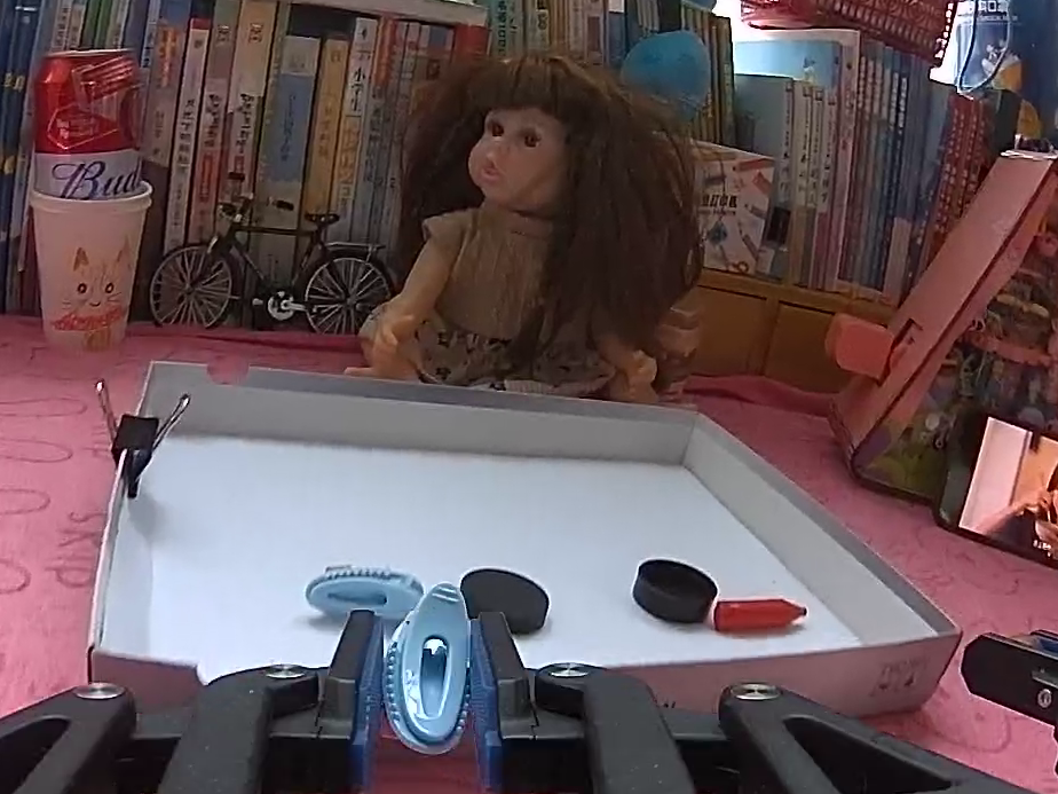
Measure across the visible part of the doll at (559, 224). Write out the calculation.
Actual span ~ 19.1 cm
Opposite edges: (404, 210), (697, 237)
Span in the image = sqrt((697 - 404)**2 + (237 - 210)**2) = 294 px
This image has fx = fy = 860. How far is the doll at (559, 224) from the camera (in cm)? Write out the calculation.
Depth = focal length * actual span / span in the image = 860 * 19.1 / 294 = 55.9 cm
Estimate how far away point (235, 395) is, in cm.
40.7
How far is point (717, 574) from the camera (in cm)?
36.4
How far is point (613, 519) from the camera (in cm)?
40.0
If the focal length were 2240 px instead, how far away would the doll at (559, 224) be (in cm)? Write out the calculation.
Depth = focal length * actual span / span in the image = 2240 * 19.1 / 294 = 145.5 cm
